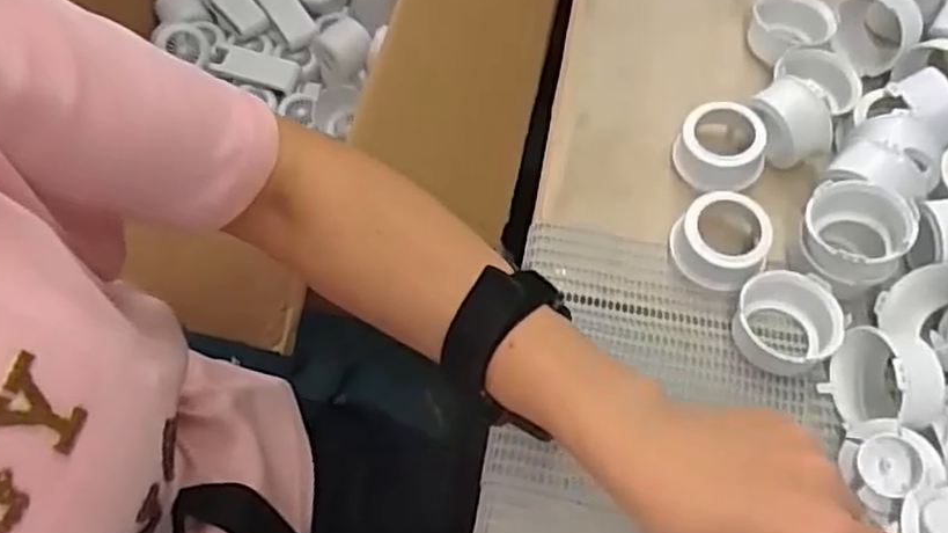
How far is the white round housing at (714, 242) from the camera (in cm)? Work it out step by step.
Endpoints: (667, 242), (773, 242)
Physical span: about 5.9 cm
Span in the image = 773 - 667 = 106 px
Focal length: about 780 px
Depth = focal length * physical span / span in the image = 780 * 5.9 / 106 = 43.4 cm
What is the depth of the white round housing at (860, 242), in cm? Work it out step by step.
Endpoints: (799, 236), (917, 236)
Physical span: about 6.5 cm
Span in the image = 917 - 799 = 118 px
Depth = focal length * physical span / span in the image = 780 * 6.5 / 118 = 43.0 cm
